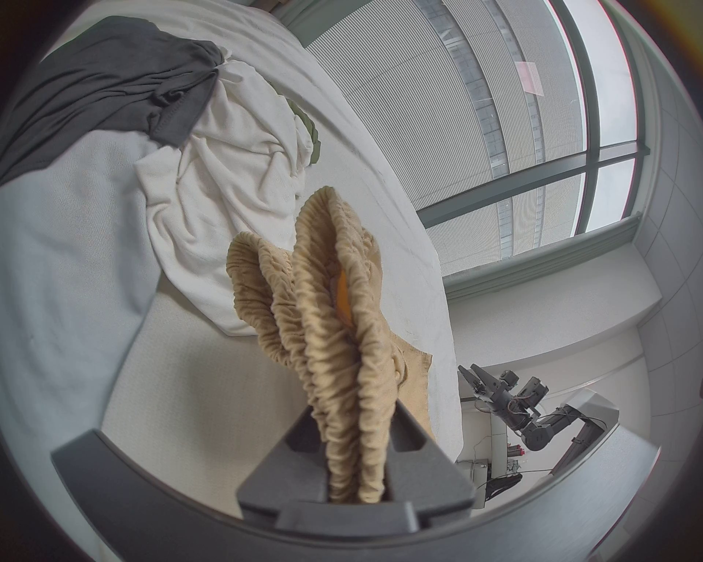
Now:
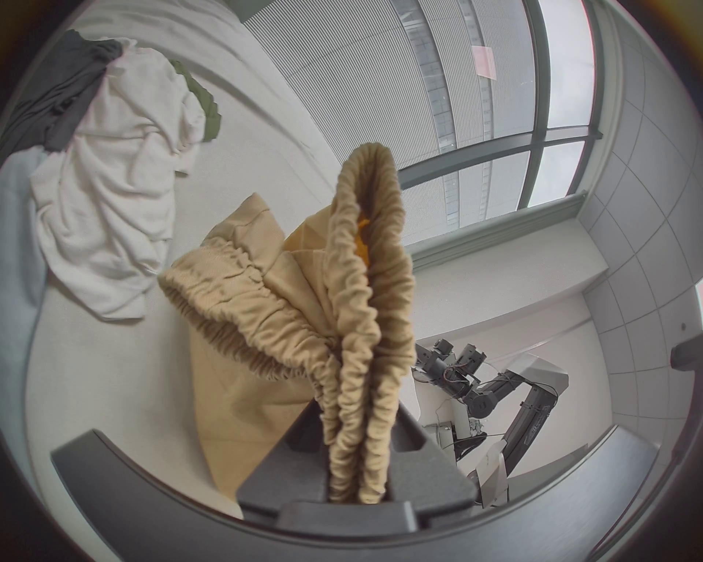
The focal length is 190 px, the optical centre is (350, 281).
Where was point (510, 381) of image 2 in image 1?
[567, 415]
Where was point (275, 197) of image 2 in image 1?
[364, 222]
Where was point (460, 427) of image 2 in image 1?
[497, 466]
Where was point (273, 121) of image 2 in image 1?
[352, 148]
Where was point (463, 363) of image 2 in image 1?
[526, 395]
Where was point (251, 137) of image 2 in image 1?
[340, 164]
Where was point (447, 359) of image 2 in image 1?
[512, 391]
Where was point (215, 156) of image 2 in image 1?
[317, 180]
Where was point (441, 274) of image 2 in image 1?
[495, 301]
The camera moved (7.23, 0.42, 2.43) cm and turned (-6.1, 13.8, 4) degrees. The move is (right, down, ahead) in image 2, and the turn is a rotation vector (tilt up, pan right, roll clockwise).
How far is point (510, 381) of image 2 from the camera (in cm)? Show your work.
Match in image 1: (567, 415)
Lens distortion: too large to triangulate
Estimated depth ≈ 29.8 cm
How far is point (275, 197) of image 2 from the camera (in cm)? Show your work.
Match in image 1: (364, 222)
Lens distortion: too large to triangulate
Estimated depth ≈ 33.0 cm
